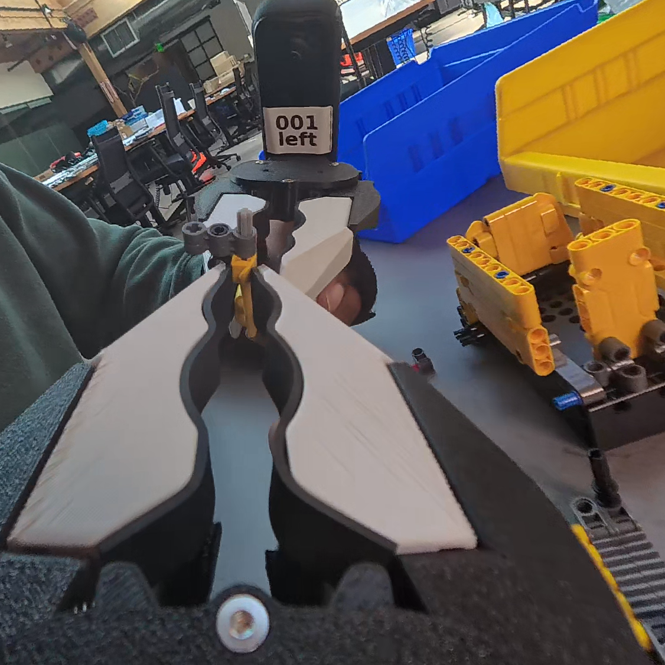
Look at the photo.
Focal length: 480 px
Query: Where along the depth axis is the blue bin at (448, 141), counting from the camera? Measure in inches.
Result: ~16.9 in.
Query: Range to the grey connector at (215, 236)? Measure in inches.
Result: ~5.4 in.
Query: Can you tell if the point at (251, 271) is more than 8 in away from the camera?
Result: Nope.
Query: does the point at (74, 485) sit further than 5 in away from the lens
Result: Nope.
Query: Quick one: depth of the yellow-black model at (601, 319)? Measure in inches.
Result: ~8.0 in.
